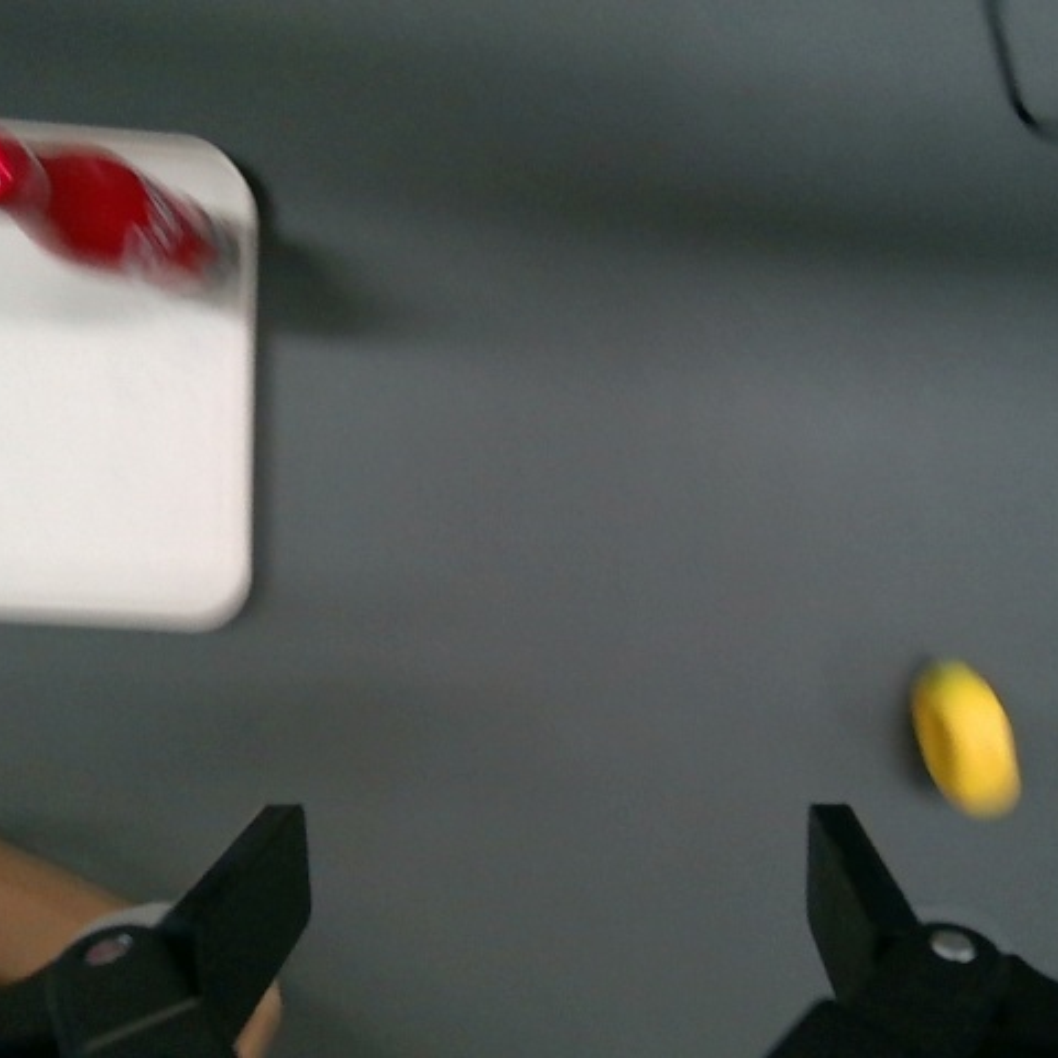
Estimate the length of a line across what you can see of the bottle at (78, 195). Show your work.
True span ≈ 4.9 cm
Endpoints: (50, 251), (102, 149)
Apparent span = √((102 − 50)² + (251 − 149)²) = 114 px
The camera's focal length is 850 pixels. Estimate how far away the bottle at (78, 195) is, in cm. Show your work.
Distance from the camera = focal length × true span / apparent span = 850 × 4.9 / 114 = 36.5 cm
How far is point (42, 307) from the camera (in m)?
0.475
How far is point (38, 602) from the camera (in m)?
0.497
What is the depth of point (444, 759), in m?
0.530
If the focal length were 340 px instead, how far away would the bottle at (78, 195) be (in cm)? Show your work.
Distance from the camera = focal length × true span / apparent span = 340 × 4.9 / 114 = 14.6 cm
